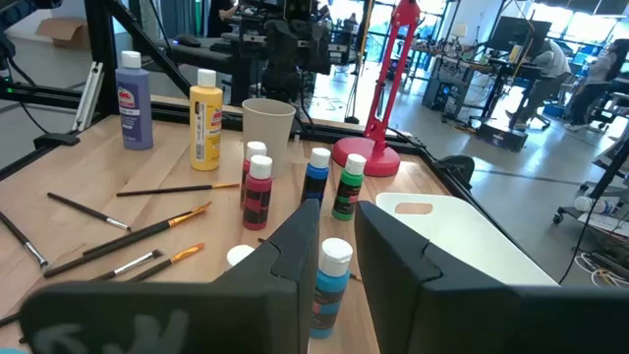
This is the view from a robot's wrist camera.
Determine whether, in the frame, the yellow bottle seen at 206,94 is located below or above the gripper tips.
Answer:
Above
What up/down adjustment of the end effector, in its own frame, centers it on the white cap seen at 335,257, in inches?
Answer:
3.8in down
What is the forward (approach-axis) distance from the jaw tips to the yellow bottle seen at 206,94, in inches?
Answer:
~15.7in
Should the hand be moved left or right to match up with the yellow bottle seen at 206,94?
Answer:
Left
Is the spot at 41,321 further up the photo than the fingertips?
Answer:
No
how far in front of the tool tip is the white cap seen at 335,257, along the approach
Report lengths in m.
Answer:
~0.126m
